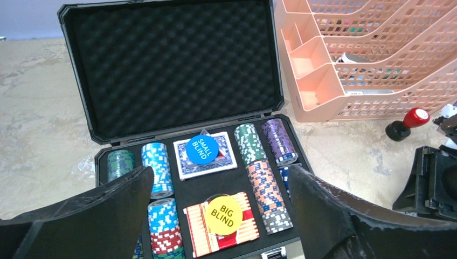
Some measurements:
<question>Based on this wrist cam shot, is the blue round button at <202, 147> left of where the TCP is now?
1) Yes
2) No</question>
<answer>1)</answer>
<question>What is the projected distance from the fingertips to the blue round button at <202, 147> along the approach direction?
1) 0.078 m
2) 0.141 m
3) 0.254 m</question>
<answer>2)</answer>
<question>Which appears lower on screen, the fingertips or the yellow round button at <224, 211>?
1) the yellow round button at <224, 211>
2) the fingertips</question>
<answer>1)</answer>
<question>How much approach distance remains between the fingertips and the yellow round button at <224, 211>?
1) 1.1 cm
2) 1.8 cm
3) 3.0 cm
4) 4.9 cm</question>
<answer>4)</answer>
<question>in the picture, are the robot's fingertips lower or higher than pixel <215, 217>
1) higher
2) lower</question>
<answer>1)</answer>
